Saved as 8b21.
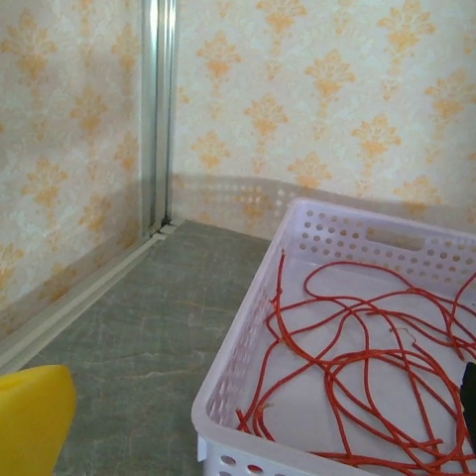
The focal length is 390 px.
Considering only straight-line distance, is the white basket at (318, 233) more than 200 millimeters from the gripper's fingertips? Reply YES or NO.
YES
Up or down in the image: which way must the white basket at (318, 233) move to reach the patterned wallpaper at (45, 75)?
up
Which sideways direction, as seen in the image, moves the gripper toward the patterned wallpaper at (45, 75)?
left
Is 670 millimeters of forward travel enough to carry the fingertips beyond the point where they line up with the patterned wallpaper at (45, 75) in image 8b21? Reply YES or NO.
YES
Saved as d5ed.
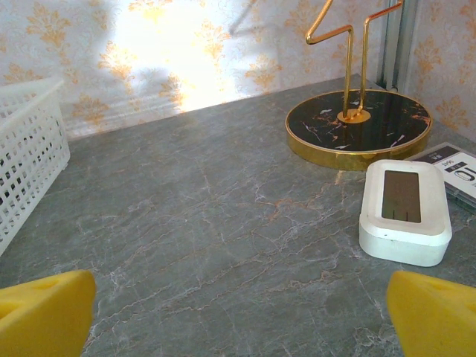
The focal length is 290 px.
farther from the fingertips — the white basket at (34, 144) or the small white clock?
white basket
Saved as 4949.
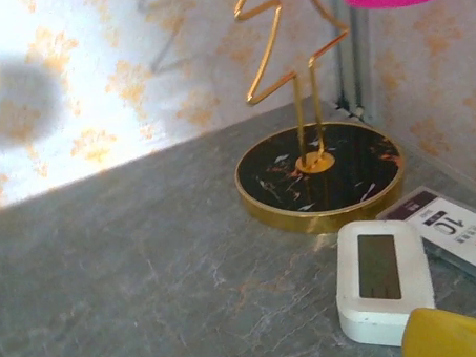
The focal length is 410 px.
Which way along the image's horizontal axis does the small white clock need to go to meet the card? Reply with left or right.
right
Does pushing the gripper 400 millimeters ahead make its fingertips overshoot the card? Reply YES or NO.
YES
